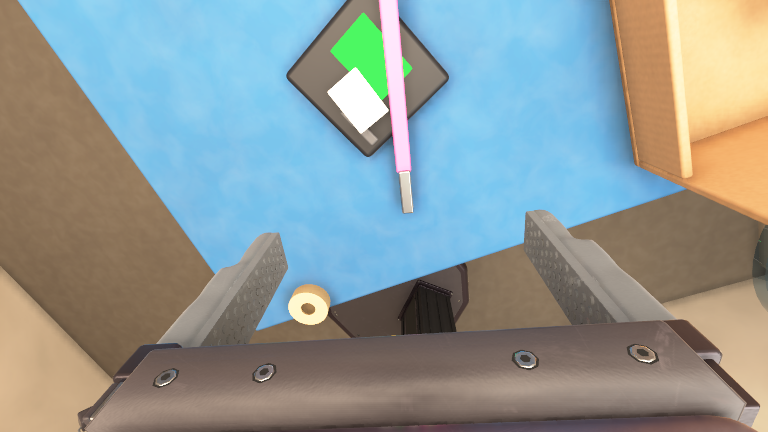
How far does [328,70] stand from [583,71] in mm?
339

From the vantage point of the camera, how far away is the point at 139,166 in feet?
1.807

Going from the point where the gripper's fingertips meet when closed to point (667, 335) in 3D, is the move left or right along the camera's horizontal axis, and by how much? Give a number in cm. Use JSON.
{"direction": "right", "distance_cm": 4.6}

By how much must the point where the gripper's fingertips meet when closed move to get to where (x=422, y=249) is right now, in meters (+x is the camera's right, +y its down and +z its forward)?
(0.057, 0.045, 0.426)

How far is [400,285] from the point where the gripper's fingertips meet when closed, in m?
1.057

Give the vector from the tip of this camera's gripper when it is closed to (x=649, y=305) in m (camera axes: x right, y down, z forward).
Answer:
(0.062, 0.012, -0.071)

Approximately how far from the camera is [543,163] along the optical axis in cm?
52.1

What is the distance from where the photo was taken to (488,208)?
554mm

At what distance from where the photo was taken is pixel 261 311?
13.8 centimetres

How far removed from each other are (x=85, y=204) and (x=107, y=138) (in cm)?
32.1

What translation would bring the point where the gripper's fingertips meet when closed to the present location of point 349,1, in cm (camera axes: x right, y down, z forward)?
(-5.0, -27.5, 26.9)

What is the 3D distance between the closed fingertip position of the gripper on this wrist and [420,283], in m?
1.045

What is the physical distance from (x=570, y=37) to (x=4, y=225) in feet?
6.915

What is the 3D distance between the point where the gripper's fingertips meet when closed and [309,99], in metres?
0.378

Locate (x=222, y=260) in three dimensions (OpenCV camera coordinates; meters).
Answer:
(-0.282, 0.078, 0.615)

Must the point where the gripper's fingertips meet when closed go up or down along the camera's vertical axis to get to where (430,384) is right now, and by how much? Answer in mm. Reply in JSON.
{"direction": "down", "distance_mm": 19}

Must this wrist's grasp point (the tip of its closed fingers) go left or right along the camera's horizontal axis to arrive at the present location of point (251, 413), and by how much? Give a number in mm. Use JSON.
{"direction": "left", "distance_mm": 31}

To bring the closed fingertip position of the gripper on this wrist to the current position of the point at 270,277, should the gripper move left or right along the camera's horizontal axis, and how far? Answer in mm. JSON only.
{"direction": "left", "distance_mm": 55}

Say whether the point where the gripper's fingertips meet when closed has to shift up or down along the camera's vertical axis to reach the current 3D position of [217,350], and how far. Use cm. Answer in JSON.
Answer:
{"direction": "down", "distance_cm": 1.8}

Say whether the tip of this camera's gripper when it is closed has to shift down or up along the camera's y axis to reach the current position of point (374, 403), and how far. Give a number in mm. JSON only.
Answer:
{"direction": "down", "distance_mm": 21}
